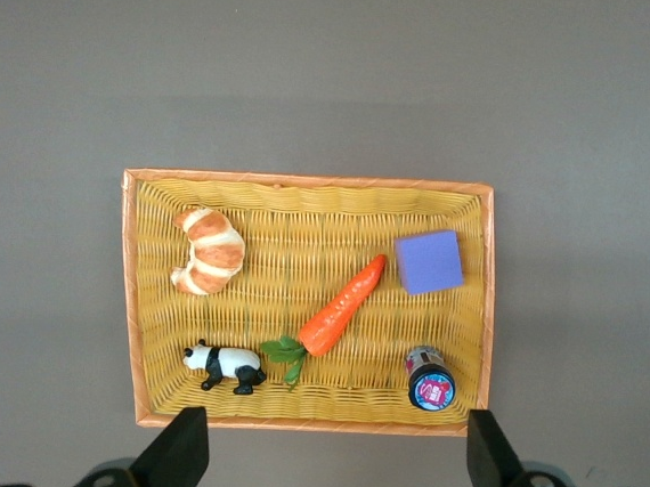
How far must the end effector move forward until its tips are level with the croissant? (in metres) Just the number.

0.321

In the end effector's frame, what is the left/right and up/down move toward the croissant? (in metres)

left by 0.152, up by 0.061

